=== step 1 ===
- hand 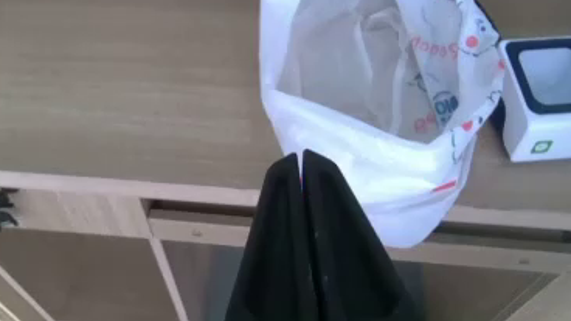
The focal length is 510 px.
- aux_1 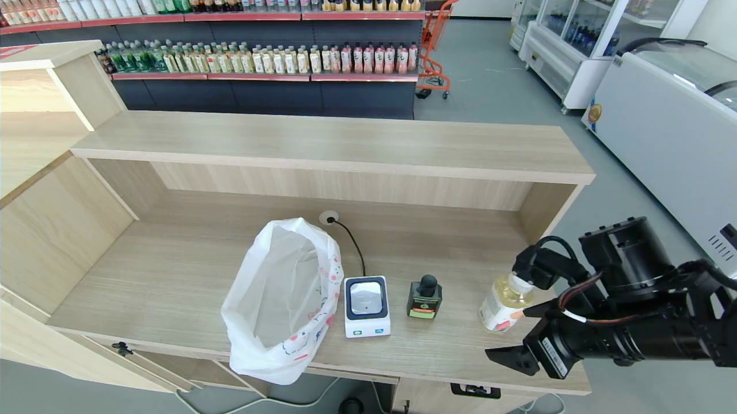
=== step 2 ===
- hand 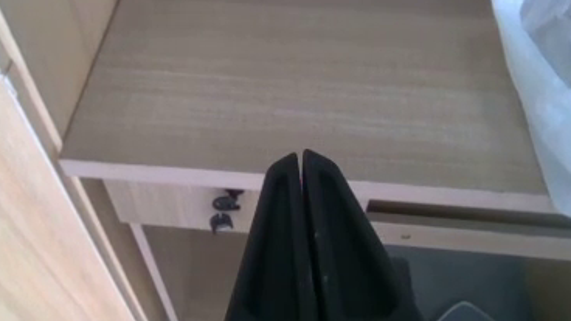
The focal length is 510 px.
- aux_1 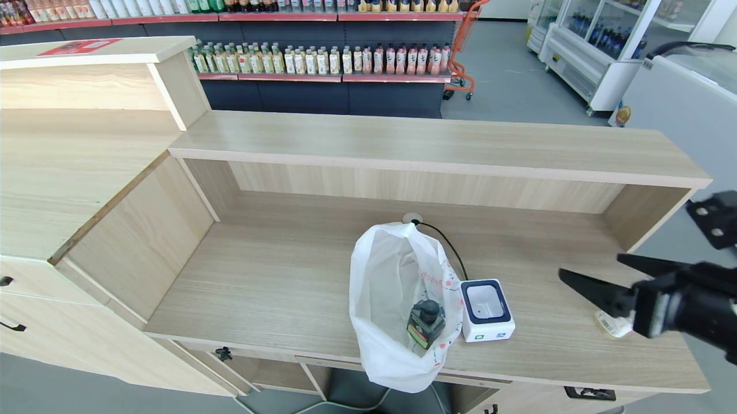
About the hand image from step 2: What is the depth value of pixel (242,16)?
About 64.1 cm.
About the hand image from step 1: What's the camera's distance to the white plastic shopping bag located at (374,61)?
About 58.3 cm.
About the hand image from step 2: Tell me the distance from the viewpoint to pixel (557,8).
About 64.2 cm.
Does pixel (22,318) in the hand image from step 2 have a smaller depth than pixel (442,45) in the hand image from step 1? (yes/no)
No.
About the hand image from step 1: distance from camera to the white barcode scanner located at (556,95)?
About 51.4 cm.
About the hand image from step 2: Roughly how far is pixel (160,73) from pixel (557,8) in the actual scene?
About 47.3 cm.
